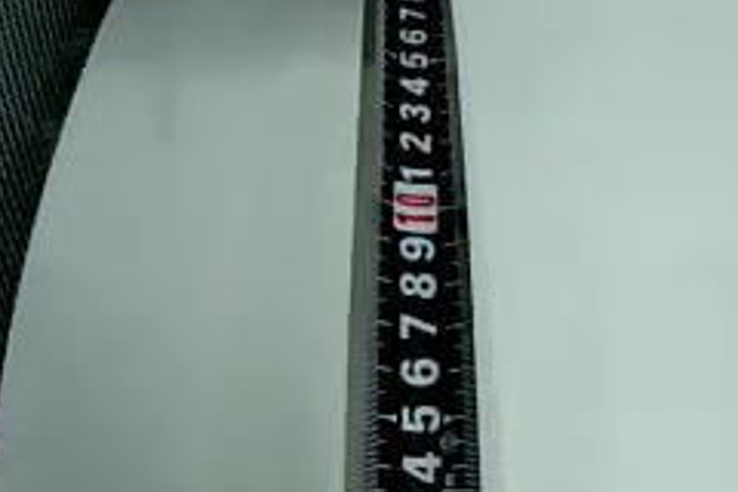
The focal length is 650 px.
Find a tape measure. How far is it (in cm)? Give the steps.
Pixel: (416, 416)
Opposite edges: (367, 318), (472, 318)
Apparent span = 472 - 367 = 105 px
Actual span ≈ 2.1 cm
Depth = focal length * actual span / apparent span = 650 * 2.1 / 105 = 13.0 cm
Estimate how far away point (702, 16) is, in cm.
19.2
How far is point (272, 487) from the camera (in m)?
0.135
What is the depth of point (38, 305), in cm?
15.1
